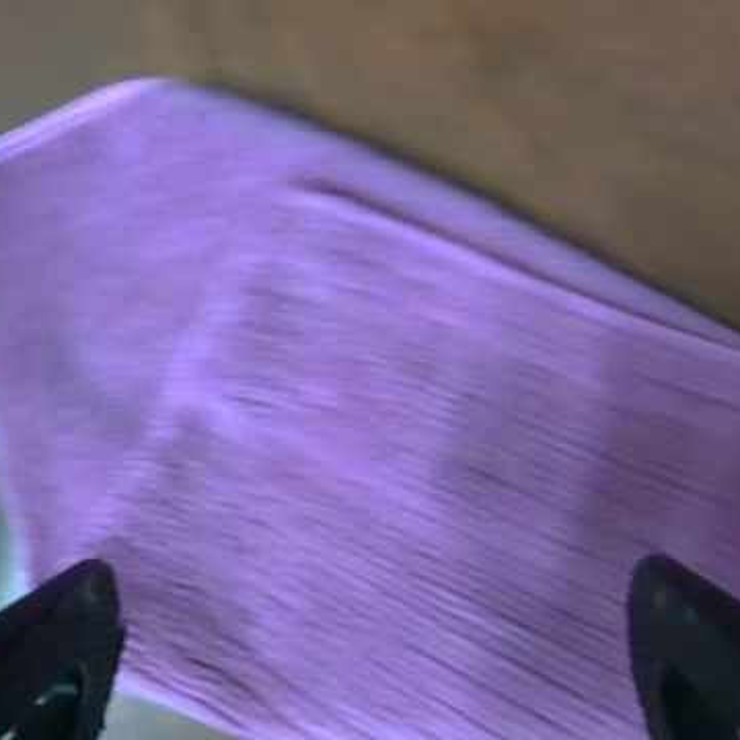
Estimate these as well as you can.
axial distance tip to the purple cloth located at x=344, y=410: 8 centimeters
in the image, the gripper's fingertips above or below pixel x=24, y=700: above
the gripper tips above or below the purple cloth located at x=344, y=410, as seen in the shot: below
